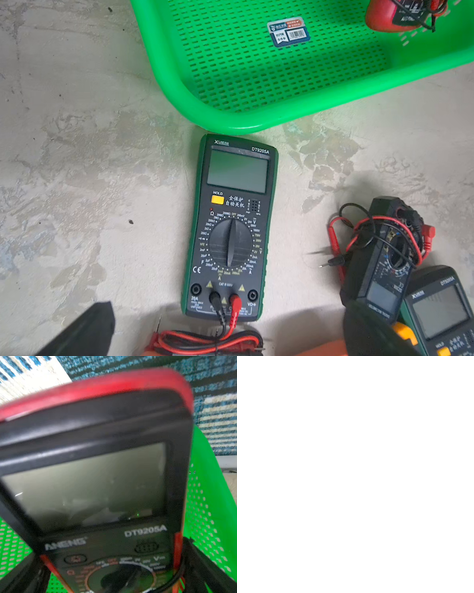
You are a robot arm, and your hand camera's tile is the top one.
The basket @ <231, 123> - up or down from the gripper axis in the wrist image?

That's a move up.

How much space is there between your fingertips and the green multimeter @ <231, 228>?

144 mm away.

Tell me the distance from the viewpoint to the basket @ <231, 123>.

Its depth is about 184 mm.

